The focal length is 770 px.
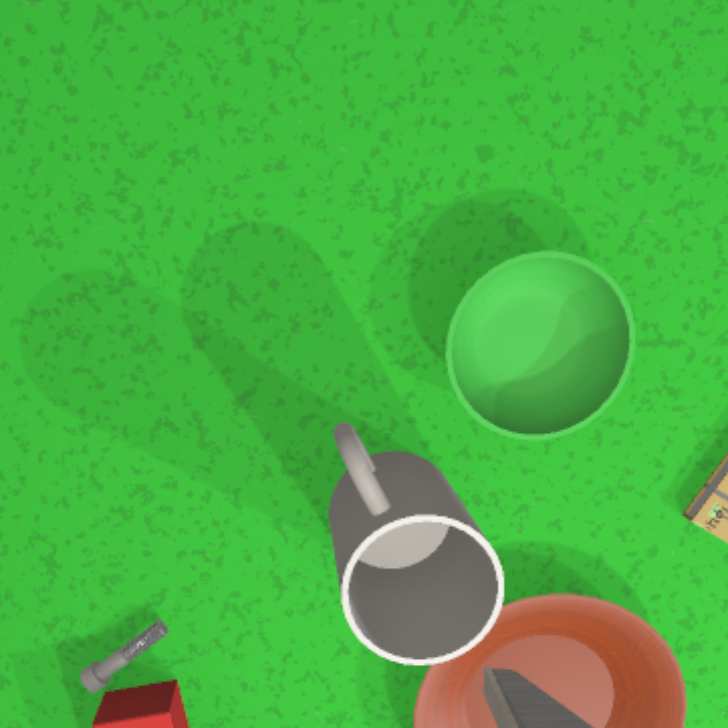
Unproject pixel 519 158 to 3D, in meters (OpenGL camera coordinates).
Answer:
(0.078, 0.104, -0.415)

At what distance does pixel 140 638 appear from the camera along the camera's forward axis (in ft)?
1.397

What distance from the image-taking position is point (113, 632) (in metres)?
0.434

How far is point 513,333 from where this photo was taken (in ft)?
1.396

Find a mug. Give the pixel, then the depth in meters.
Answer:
(412,567), 0.438 meters

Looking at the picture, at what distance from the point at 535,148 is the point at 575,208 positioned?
0.124 feet

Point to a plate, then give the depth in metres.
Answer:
(569, 664), 0.461 metres

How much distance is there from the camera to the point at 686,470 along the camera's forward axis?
0.452m

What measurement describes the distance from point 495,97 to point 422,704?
333mm

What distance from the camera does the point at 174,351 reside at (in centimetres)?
41.3

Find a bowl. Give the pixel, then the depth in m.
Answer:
[541, 345], 0.428 m

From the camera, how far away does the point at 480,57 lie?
40.6 cm

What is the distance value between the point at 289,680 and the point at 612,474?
22.4 cm

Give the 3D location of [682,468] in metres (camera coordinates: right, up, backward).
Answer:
(0.179, -0.060, -0.452)

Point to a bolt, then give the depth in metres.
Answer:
(122, 658), 0.424 metres

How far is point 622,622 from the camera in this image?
17.46 inches

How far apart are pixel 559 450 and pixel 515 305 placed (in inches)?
3.44

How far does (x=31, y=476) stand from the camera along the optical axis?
1.362 feet
